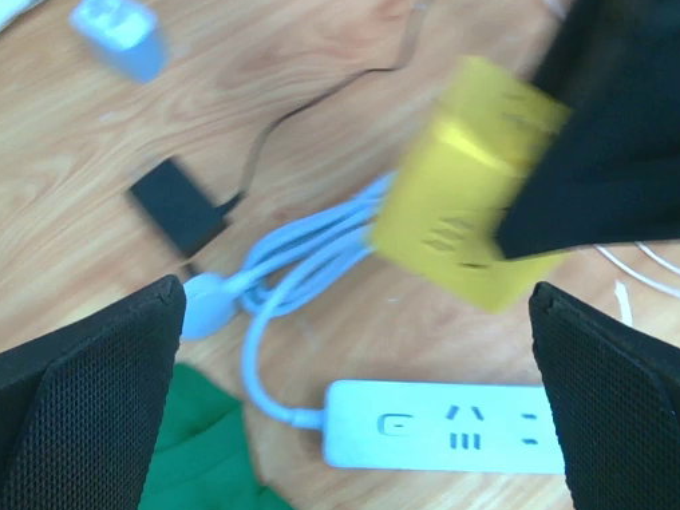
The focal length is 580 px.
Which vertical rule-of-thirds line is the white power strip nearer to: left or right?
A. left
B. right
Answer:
B. right
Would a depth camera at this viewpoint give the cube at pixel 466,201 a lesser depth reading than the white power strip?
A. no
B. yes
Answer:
B. yes
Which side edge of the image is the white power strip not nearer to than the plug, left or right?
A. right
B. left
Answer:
B. left
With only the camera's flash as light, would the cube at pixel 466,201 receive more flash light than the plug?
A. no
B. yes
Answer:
B. yes
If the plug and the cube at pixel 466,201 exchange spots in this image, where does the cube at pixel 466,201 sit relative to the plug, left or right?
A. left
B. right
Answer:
A. left
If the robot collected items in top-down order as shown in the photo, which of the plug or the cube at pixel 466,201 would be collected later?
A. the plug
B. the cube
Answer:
A. the plug
